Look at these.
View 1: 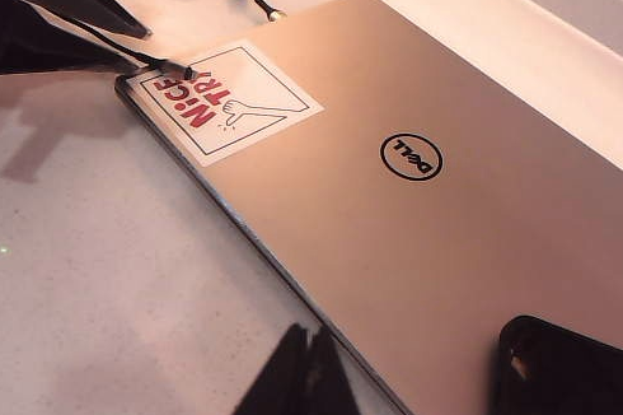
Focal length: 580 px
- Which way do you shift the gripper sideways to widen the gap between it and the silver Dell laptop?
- left
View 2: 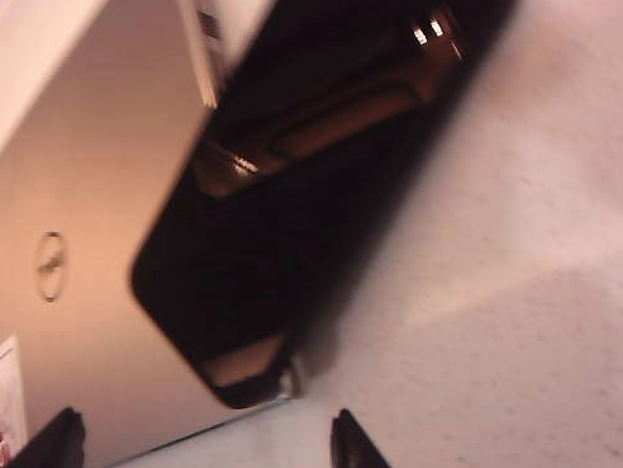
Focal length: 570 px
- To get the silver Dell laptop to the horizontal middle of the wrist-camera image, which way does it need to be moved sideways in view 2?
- right
